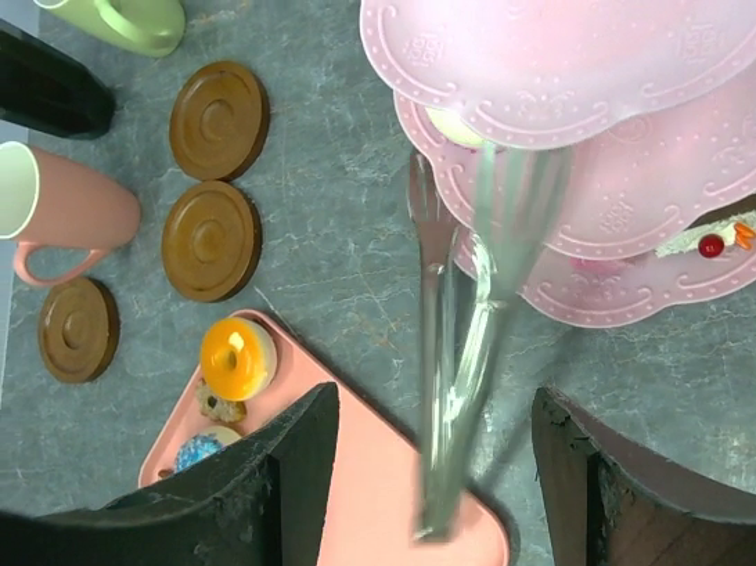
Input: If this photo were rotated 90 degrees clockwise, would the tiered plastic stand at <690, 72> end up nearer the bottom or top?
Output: bottom
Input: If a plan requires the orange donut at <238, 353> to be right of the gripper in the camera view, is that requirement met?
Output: no
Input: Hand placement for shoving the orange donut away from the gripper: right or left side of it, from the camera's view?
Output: right
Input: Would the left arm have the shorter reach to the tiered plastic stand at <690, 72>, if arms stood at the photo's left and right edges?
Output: no
